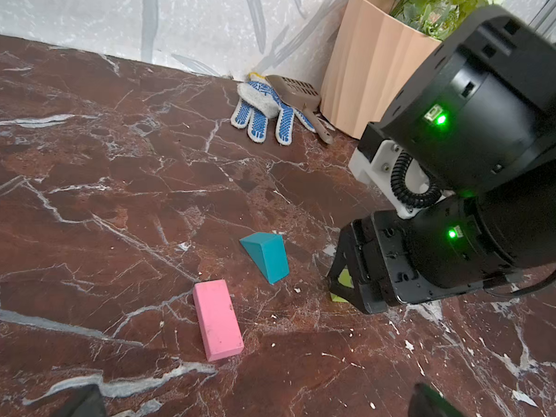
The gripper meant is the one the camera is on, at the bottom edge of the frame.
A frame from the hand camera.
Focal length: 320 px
Input: Would you need to slide right to line up with the pink block?
A: No
B: Yes
Output: A: No
Input: What's the camera depth reading for the pink block?
A: 13 centimetres
B: 55 centimetres
C: 27 centimetres
Output: C: 27 centimetres
